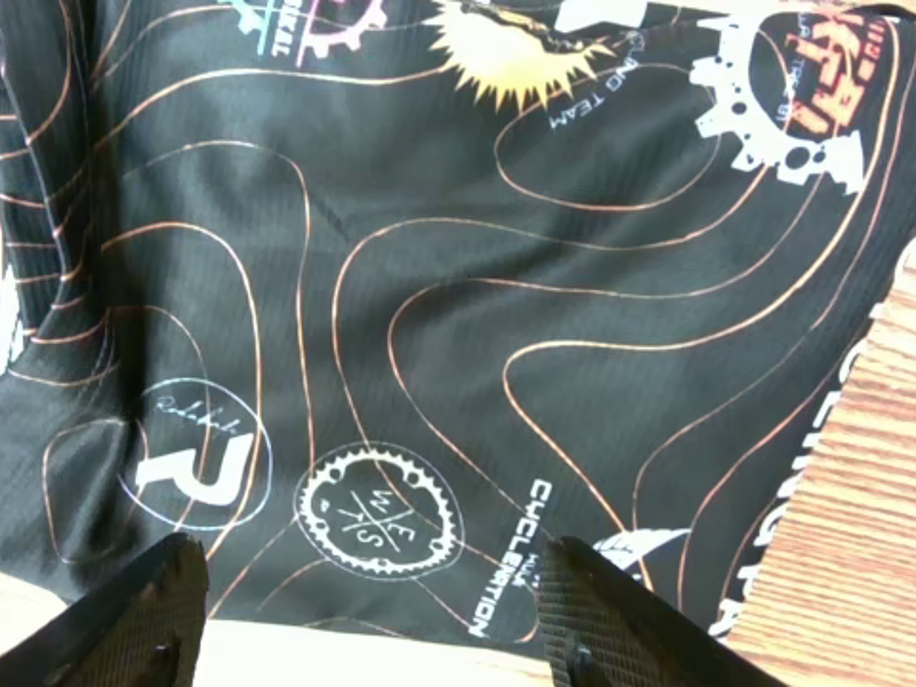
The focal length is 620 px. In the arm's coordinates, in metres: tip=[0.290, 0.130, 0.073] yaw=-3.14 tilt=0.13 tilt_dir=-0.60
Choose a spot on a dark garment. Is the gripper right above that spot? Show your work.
Dark garment: pixel (365, 287)
Spot straight below the gripper: (398, 395)
Error right in the picture ≈ -0.008 m
Error up in the picture ≈ 0.026 m
Picture right, in the arm's axes = (cos(yaw), sin(yaw)) = (cos(-3.14), sin(-3.14)) = (-1.000, -0.002)
Picture up, in the arm's axes = (-sin(yaw), cos(yaw)) = (0.002, -1.000)
Move = error right × picture right + error up × picture up = -0.008 × (-1.000, -0.002) + 0.026 × (0.002, -1.000) = (0.008, -0.026) m
Goal = tip + move = (0.290, 0.130) + (0.008, -0.026) = (0.298, 0.104) m
Distance to move = √(0.008² + (-0.026)²) = 0.027 m
Lined up (within 0.02 m)? 0.027 ≥ 0.02, so no
